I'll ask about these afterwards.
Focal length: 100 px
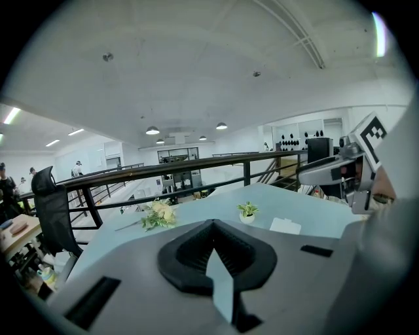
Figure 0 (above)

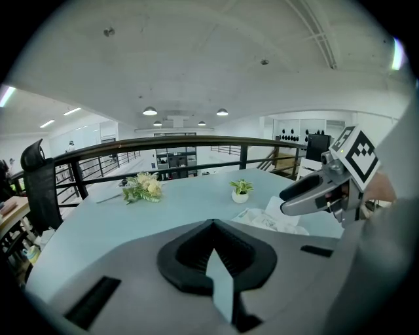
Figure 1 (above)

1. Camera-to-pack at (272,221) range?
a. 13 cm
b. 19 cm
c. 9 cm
b.
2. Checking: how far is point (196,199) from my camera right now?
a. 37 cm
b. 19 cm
a.
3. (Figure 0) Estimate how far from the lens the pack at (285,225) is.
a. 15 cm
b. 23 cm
b.
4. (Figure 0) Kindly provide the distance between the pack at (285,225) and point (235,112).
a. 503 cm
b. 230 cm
a.
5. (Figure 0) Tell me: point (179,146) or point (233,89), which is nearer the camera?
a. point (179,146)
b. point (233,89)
b.
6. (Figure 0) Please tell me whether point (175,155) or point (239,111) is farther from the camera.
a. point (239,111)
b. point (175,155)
b.
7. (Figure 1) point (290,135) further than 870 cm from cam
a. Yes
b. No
b.
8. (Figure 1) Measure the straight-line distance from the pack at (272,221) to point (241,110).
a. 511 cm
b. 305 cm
a.
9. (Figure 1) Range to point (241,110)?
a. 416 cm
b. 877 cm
a.
